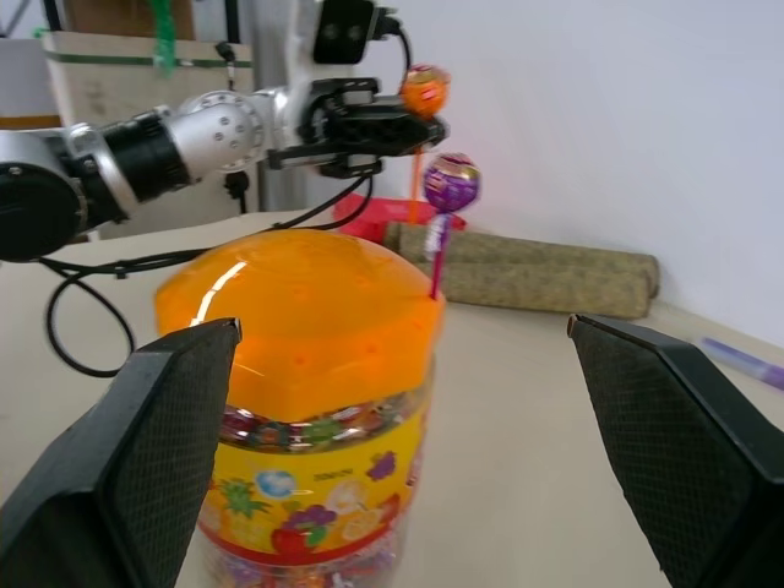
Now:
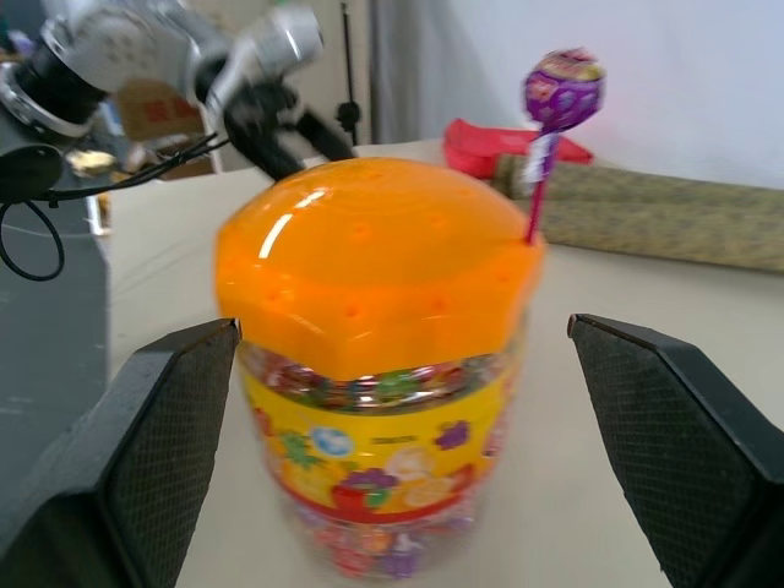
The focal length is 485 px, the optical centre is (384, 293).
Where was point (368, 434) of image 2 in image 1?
[311, 471]
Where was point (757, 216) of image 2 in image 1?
[596, 272]
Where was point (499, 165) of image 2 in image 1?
[387, 232]
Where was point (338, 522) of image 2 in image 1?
[276, 569]
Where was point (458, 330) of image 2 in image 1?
[388, 370]
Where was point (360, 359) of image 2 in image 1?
[310, 400]
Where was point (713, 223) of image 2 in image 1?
[565, 279]
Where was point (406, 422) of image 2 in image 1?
[344, 456]
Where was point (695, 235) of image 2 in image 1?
[553, 289]
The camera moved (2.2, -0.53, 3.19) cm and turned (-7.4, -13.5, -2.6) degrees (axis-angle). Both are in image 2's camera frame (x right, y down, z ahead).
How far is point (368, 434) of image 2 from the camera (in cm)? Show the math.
In image 1: (311, 471)
Lens distortion: small
Corrected for the turn = (311, 471) rotated by (7.4, 13.5, 2.6) degrees = (420, 401)
Shift in x = 420 − 368 = 52 px
Pixels from centre = 420 − 384 = 36 px
Depth = (focal length × move right − pixels from centre × move ahead) / shift = (485 × 2.2 − 36 × 3.19) / 52 = (1067 − 114.84) / 52 = 952.16 / 52 = 18.3 cm
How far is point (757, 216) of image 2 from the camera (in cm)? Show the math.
In image 1: (596, 272)
Lens distortion: small
Corrected for the turn = (596, 272) rotated by (7.4, 13.5, 2.6) degrees = (758, 214)
Shift in y = 214 − 216 = -2 px, too small to triangulate
Estimated depth ≈ 47.3 cm
